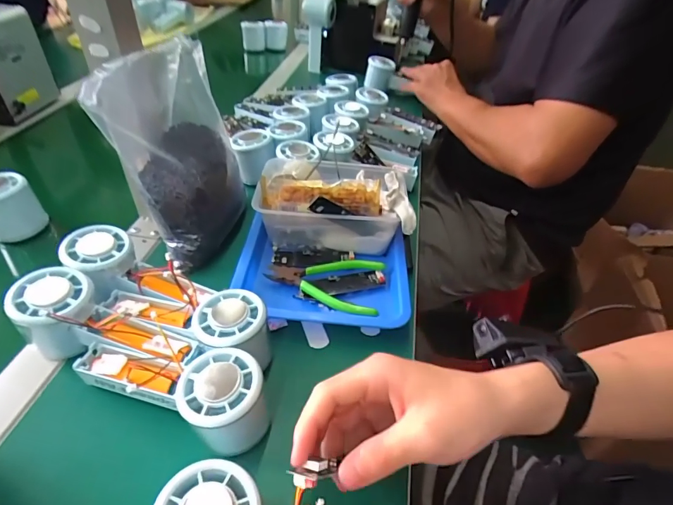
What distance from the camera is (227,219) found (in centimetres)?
44.7

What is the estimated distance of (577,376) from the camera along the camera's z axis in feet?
0.90

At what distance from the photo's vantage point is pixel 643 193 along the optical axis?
1439 mm

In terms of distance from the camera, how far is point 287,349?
362 mm

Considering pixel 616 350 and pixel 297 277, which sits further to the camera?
pixel 297 277

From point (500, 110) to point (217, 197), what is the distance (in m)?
0.45

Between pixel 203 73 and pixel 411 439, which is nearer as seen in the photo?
pixel 411 439

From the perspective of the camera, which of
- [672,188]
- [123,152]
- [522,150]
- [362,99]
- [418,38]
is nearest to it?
[123,152]

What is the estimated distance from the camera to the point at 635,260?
977 mm

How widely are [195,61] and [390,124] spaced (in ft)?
1.10

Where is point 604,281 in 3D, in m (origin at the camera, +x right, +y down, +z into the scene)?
(0.716, 0.079, 1.060)

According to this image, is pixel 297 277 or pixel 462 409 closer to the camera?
pixel 462 409

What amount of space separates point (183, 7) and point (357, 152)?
952 millimetres

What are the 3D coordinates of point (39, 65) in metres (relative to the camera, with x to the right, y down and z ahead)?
(-0.511, -0.321, 0.682)

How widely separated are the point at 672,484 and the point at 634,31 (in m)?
0.51

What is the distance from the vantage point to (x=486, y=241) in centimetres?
73.2

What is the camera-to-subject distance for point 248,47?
1.04 metres

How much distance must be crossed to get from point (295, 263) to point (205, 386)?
19.8 cm

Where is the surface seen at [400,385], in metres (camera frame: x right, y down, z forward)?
(0.040, 0.083, 0.248)

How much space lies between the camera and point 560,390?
10.61 inches

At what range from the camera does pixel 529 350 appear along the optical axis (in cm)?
31.5

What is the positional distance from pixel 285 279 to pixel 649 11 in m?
0.55

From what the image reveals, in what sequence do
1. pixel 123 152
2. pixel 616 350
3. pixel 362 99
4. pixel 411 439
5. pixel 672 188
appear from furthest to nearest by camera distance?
pixel 672 188
pixel 362 99
pixel 123 152
pixel 616 350
pixel 411 439
